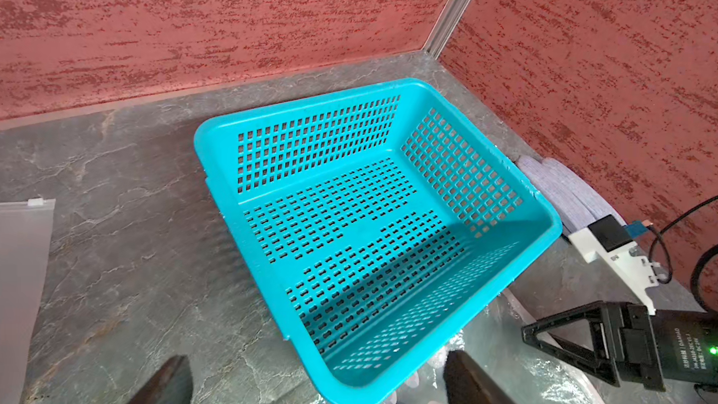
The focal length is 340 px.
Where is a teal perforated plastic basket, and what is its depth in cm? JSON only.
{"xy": [385, 219], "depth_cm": 45.0}
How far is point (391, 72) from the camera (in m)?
0.696
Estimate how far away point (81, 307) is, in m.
0.294
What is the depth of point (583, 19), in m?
0.611
